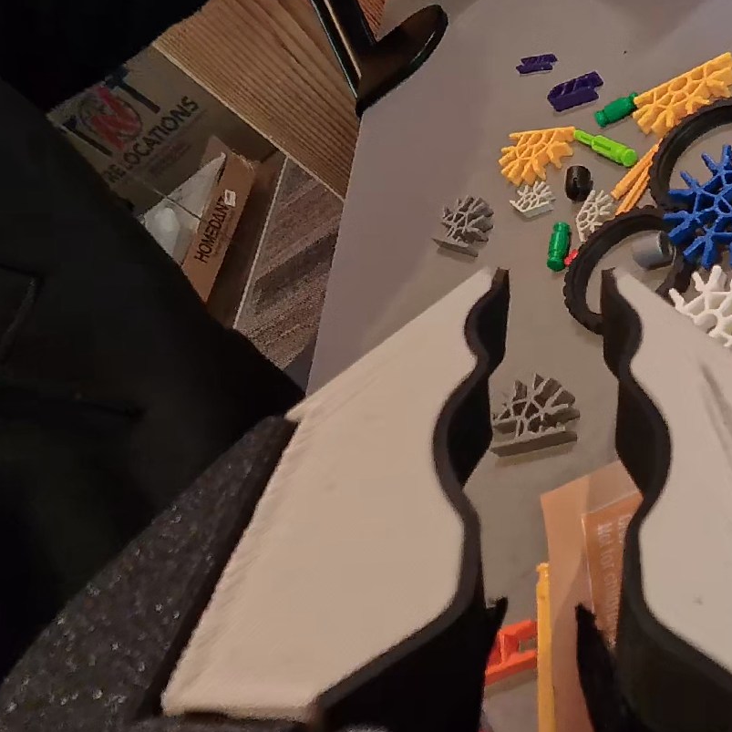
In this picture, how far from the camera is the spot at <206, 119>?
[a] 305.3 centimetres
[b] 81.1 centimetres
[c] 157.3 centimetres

a

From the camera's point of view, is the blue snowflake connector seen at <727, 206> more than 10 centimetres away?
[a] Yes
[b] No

a

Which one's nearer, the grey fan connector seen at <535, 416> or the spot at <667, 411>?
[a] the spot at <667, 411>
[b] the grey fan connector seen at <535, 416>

a

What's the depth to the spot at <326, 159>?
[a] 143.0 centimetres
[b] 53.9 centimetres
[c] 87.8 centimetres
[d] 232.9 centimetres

c

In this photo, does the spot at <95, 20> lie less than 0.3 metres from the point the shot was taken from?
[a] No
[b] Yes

a

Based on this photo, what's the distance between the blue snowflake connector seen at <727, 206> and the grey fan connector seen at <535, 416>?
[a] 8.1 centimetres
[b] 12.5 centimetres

a

